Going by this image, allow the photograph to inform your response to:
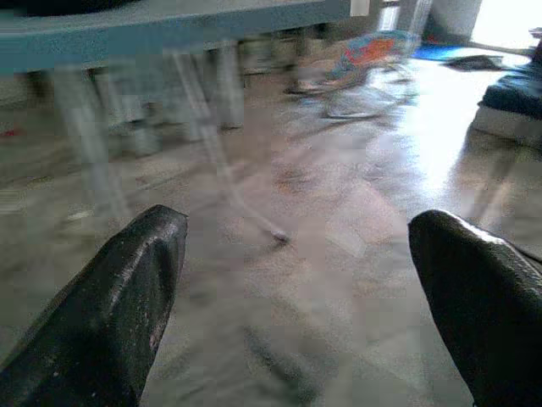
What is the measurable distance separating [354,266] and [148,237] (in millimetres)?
986

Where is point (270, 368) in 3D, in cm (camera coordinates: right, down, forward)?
(-0.3, 39.0, 80.1)

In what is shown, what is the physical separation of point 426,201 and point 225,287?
0.779 metres

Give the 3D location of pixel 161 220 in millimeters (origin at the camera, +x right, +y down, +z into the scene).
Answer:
(-28, 5, 86)

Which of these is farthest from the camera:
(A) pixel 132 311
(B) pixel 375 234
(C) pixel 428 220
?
(B) pixel 375 234

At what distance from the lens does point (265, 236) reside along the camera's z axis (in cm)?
110.8

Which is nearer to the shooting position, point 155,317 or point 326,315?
point 155,317

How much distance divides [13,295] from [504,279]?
1176 mm

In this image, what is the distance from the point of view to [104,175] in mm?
873

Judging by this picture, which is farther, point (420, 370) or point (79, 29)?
point (420, 370)

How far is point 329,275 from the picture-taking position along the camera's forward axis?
984 mm

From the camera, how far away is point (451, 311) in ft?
0.265

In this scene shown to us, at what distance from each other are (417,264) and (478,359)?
0.032 m

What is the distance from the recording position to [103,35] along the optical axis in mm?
433

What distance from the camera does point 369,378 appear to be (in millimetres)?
784

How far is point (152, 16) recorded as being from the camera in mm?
460

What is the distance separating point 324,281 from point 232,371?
0.342 m

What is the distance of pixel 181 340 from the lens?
0.848 m

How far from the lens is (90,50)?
17.07 inches

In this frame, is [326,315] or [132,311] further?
[326,315]

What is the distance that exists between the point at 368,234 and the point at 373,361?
1.353 feet

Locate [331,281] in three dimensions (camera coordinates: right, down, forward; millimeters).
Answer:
(169, 225, 971)

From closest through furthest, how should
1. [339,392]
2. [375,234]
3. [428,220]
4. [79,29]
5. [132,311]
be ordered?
[132,311], [428,220], [79,29], [339,392], [375,234]
